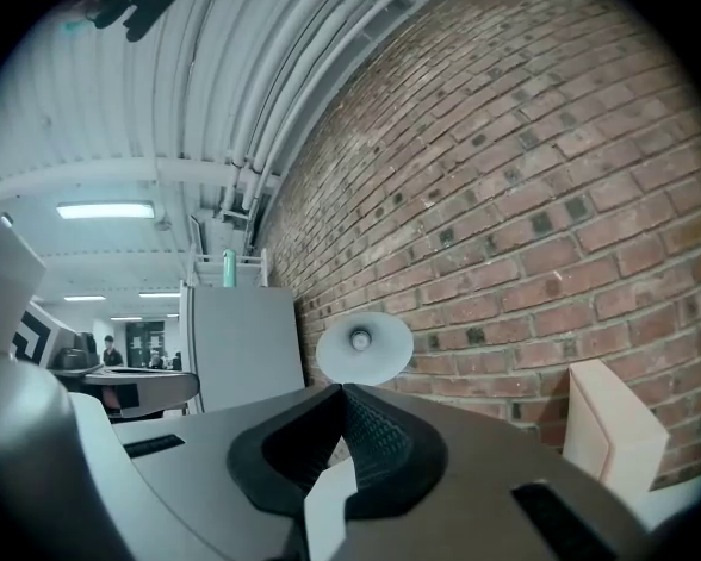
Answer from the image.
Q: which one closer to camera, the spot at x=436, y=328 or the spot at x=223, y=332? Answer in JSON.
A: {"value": "spot at x=436, y=328"}
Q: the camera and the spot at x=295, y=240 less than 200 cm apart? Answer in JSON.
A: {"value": true}
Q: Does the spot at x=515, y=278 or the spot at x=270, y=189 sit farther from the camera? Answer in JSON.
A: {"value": "spot at x=270, y=189"}
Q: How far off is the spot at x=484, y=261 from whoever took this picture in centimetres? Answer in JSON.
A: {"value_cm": 32.9}
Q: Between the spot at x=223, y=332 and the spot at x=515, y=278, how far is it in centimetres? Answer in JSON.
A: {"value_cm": 96.7}
